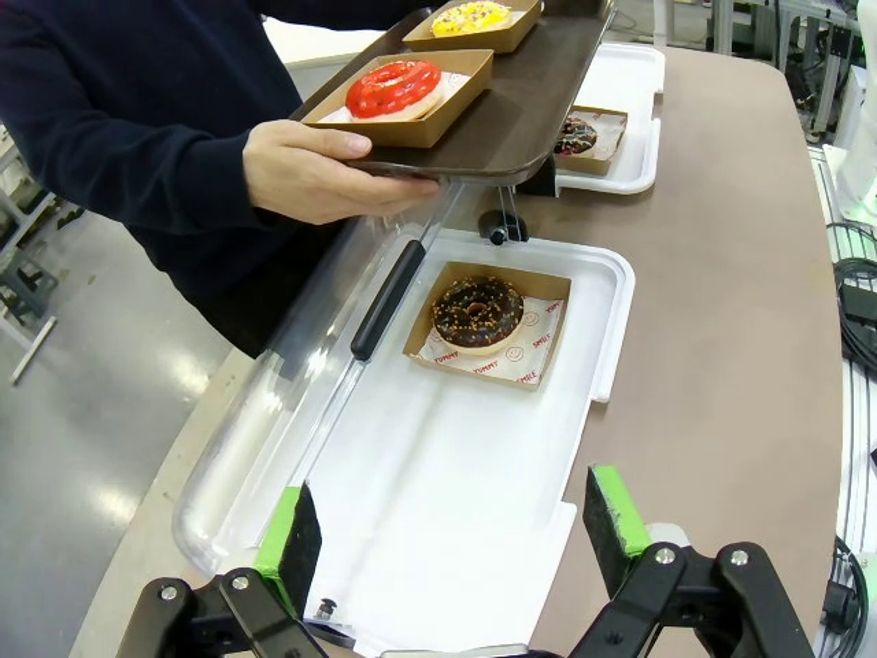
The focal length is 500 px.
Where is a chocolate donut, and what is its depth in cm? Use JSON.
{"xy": [480, 311], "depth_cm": 49.6}
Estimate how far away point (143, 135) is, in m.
0.348
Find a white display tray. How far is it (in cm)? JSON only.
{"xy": [436, 473], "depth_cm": 43.7}
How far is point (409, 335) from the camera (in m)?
0.534
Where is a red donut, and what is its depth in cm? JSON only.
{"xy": [385, 92], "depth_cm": 34.6}
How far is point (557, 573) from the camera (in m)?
0.370
